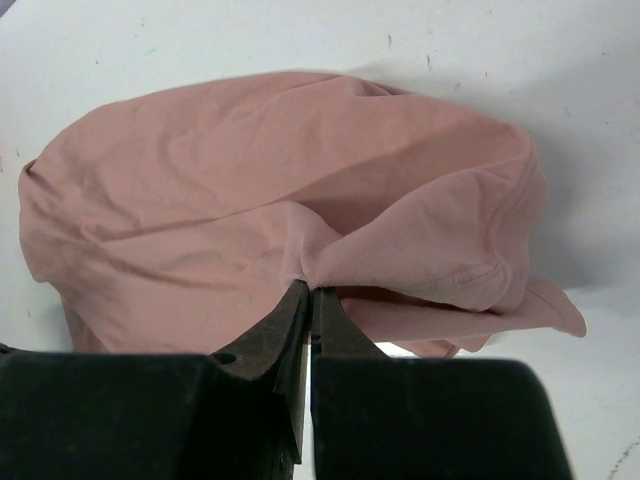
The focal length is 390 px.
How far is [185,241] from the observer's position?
0.390m

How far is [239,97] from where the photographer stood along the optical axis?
357mm

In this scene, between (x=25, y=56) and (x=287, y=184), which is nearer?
(x=287, y=184)

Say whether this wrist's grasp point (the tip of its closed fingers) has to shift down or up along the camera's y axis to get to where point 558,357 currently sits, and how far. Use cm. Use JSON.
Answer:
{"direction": "down", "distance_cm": 6.5}

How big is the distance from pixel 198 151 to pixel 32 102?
0.308 metres

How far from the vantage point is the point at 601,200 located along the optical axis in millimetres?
255

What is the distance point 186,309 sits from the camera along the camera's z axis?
1.332 ft

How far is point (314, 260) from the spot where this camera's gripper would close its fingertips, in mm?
10

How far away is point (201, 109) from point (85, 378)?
381 millimetres

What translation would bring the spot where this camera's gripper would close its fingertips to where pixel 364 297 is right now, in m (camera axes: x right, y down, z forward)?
(0.021, 0.007, 0.021)

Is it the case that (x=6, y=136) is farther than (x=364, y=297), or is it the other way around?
(x=6, y=136)

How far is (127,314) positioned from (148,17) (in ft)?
1.063

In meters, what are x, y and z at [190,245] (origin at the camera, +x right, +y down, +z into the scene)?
(-0.136, 0.007, 0.388)

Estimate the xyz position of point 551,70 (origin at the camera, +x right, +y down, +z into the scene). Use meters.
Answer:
(0.150, -0.112, 0.261)

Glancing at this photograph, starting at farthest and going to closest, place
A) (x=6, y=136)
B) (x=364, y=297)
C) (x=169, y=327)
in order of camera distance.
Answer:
(x=6, y=136)
(x=169, y=327)
(x=364, y=297)

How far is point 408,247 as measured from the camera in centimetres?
18.0

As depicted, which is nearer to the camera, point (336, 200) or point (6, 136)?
point (336, 200)

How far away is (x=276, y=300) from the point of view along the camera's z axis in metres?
0.356

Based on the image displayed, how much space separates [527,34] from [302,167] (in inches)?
7.36

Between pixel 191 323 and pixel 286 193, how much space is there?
0.179 meters

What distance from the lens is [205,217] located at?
38.1 centimetres

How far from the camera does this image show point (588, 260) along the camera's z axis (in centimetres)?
26.1

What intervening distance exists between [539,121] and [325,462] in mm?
294

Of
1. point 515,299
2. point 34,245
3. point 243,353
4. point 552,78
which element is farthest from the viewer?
point 34,245

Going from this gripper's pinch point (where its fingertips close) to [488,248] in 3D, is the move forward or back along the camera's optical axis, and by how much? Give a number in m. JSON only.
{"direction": "forward", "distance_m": 0.059}

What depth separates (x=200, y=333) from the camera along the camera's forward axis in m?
0.404

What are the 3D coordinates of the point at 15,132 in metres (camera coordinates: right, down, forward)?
(-0.427, -0.144, 0.531)
